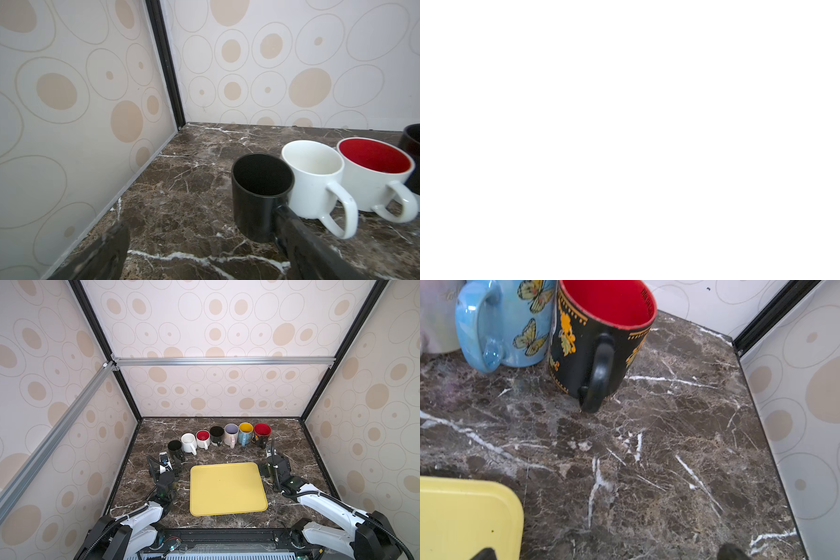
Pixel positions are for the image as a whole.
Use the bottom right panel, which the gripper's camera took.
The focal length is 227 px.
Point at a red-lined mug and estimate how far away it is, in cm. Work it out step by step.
Location: (600, 332)
Edge pixels: (556, 313), (635, 356)
Span in pixels = √((635 - 556)² + (356 - 313)²) = 90 px
Real span ≈ 8.9 cm
Depth = focal length × real span / span in pixels = 227 × 8.9 / 90 = 22.4 cm
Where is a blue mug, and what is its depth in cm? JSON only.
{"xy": [509, 315], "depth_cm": 21.7}
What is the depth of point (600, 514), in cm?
23.5
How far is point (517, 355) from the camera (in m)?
0.263
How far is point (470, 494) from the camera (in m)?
0.201
